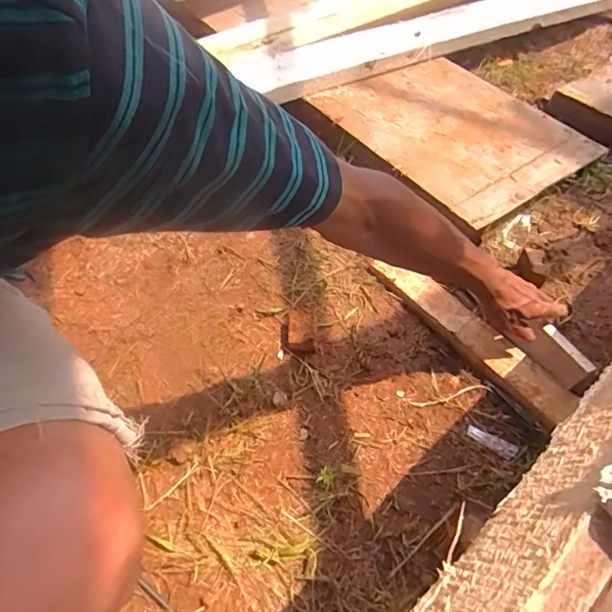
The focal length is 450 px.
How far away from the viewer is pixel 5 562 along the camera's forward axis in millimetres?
185

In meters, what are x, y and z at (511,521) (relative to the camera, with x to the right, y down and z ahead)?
(0.105, 0.110, 0.232)

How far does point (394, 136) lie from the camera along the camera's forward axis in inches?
35.21

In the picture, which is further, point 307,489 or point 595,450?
point 307,489

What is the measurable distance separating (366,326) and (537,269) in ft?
0.98

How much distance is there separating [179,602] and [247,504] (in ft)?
0.39

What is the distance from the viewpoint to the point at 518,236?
83.0 centimetres

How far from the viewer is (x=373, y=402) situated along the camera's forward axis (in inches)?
24.66

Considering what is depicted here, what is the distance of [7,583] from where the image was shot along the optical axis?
0.599 feet

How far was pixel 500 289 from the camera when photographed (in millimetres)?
539

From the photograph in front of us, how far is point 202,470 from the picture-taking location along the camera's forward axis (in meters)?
0.57

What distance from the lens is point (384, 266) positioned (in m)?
0.76

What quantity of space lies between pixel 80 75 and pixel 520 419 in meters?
0.61

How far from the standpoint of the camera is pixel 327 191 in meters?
0.32

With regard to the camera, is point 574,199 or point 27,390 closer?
point 27,390

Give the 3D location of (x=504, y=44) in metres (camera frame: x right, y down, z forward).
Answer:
(0.541, -0.715, 1.240)

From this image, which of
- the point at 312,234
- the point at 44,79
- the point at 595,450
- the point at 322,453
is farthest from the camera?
the point at 312,234

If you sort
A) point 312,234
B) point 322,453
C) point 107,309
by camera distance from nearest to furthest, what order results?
point 322,453 < point 107,309 < point 312,234

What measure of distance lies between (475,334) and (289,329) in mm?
275

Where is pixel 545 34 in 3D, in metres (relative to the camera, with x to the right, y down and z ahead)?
(0.637, -0.721, 1.207)

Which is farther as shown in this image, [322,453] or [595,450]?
[322,453]

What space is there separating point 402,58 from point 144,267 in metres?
0.74

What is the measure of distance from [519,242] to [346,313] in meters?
0.36
